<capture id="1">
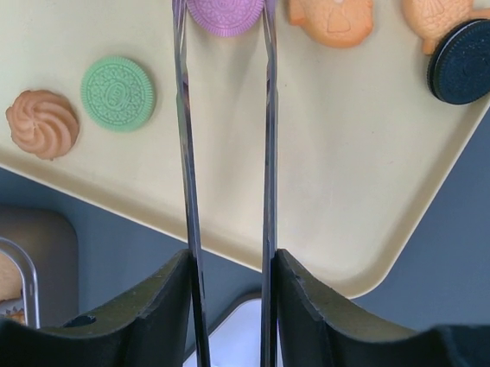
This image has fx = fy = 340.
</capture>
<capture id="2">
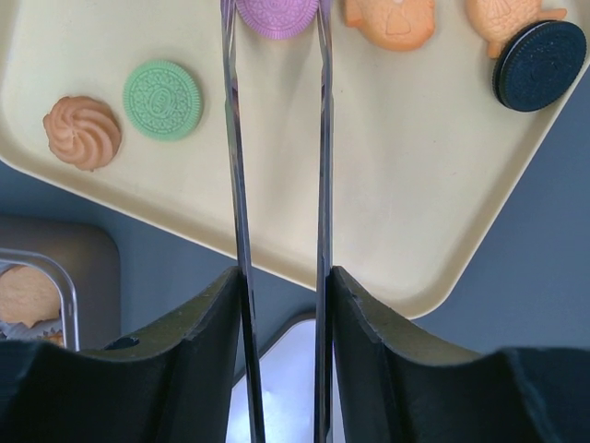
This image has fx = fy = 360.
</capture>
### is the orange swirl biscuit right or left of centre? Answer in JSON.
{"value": "left"}

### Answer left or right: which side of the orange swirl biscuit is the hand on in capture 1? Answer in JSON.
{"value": "right"}

